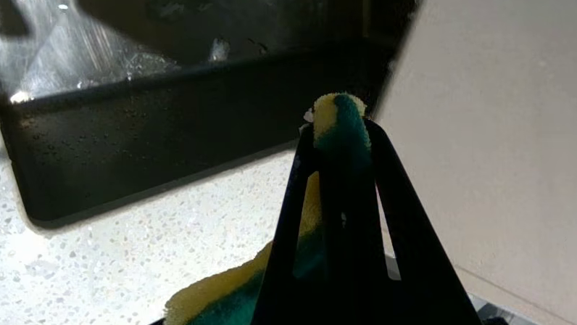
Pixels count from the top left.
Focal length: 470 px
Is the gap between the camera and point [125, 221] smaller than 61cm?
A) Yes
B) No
A
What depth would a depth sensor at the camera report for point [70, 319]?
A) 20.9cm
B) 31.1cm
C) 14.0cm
B
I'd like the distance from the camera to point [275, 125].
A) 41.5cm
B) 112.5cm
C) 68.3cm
A
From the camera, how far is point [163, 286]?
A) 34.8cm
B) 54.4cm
A
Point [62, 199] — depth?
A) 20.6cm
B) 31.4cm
B
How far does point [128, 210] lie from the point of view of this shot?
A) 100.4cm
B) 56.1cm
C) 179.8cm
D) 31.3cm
D
